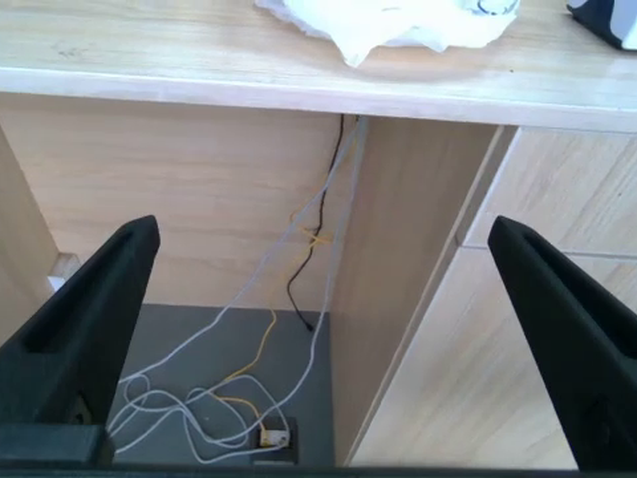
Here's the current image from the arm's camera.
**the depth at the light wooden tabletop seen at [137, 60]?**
Around 31.1 cm.

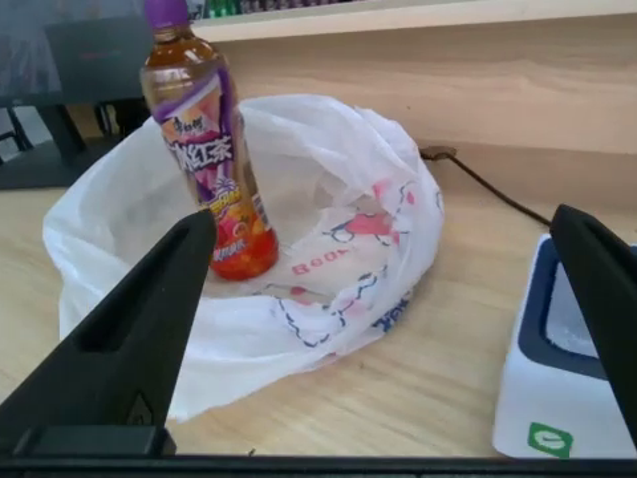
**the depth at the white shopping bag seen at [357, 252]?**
Around 39.5 cm.

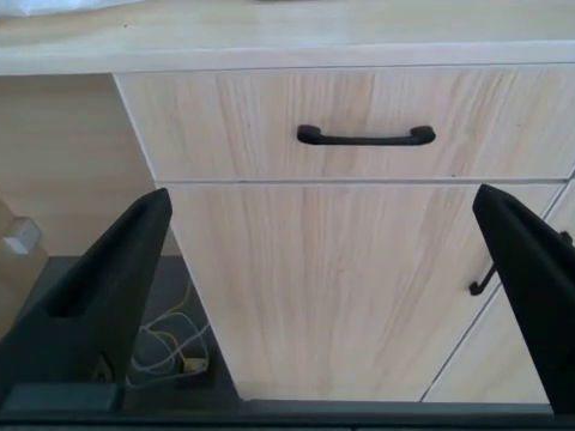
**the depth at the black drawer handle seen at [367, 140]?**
Around 38.1 cm.

